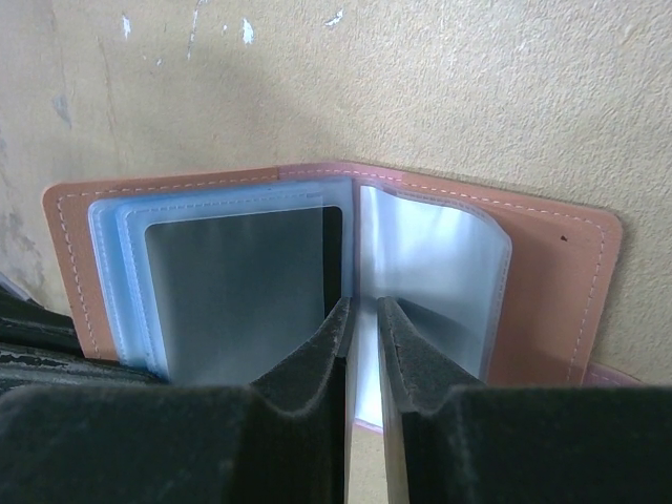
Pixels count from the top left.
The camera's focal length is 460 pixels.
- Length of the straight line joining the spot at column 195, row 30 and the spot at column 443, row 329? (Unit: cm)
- About 13.4 centimetres apart.
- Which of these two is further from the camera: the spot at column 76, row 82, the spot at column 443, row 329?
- The spot at column 76, row 82 is the farther one.
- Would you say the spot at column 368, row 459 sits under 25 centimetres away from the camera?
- yes
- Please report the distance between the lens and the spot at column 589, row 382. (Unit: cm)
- About 11.6 centimetres.
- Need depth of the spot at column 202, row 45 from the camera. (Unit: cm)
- 16.7 centimetres, roughly.
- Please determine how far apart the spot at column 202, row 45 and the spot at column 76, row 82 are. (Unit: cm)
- approx 10.1 centimetres
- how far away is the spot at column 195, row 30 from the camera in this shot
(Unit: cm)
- Looks like 16.7 centimetres.
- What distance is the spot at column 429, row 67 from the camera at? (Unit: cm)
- It's 11.7 centimetres away.
